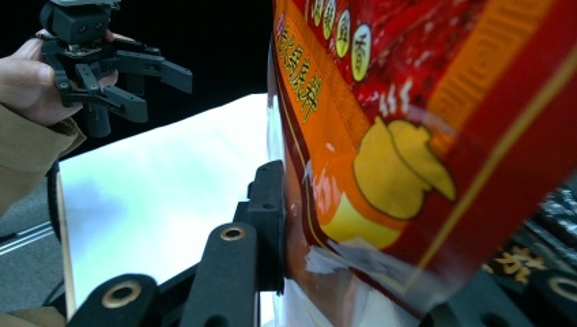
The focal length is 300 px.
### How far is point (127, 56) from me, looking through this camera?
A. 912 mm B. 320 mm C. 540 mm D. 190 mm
B. 320 mm

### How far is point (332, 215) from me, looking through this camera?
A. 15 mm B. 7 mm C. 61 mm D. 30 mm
C. 61 mm

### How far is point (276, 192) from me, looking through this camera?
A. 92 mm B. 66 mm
A. 92 mm

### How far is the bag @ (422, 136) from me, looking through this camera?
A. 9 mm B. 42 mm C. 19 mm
B. 42 mm

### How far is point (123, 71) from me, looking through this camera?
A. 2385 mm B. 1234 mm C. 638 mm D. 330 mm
D. 330 mm

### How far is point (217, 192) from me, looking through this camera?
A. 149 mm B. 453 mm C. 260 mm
B. 453 mm

